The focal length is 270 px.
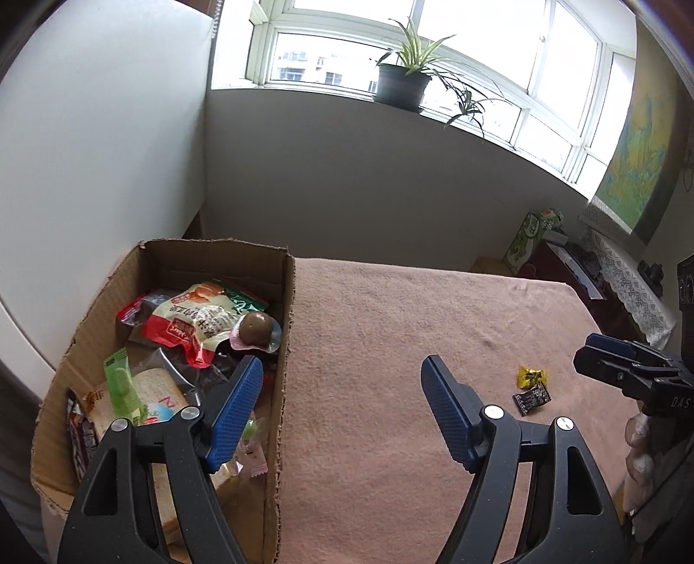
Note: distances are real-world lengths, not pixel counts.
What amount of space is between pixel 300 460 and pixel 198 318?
131 millimetres

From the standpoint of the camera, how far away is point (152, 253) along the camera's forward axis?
0.222m

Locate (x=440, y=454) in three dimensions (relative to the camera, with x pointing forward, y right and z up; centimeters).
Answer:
(17.9, 8.1, -13.9)

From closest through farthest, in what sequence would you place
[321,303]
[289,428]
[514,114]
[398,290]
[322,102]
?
[289,428]
[321,303]
[398,290]
[322,102]
[514,114]

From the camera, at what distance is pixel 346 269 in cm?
33.3

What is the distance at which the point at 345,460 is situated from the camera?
6.65 inches

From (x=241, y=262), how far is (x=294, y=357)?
0.102m

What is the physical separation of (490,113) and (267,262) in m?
1.748

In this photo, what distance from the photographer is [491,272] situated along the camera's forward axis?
898 mm

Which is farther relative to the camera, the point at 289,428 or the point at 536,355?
the point at 536,355

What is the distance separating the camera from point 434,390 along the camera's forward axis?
0.095 m

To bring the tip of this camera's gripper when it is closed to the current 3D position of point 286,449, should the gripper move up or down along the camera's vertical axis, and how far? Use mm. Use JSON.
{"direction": "down", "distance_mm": 84}

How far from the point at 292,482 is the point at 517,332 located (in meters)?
0.328

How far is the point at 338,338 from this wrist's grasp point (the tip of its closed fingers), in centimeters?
12.4

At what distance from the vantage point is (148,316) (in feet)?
0.605

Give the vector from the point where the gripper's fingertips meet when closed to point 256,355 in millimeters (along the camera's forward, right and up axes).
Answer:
(60, -65, -17)

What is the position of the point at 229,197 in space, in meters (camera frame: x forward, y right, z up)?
(0.677, -0.321, 0.257)

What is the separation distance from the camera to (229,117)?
526 mm

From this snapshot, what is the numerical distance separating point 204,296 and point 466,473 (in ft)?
0.884

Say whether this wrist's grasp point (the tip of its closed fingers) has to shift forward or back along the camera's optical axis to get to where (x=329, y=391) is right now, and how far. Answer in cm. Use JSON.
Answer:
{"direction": "forward", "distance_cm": 8.1}

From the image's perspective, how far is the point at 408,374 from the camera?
0.778 ft

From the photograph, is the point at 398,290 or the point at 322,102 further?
the point at 322,102

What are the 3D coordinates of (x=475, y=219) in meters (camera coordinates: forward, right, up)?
(0.832, 0.468, 0.241)

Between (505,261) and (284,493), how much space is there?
1115 millimetres

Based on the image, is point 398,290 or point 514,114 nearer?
point 398,290

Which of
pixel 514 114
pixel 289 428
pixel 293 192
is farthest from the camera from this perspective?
pixel 514 114

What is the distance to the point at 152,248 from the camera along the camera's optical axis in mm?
219
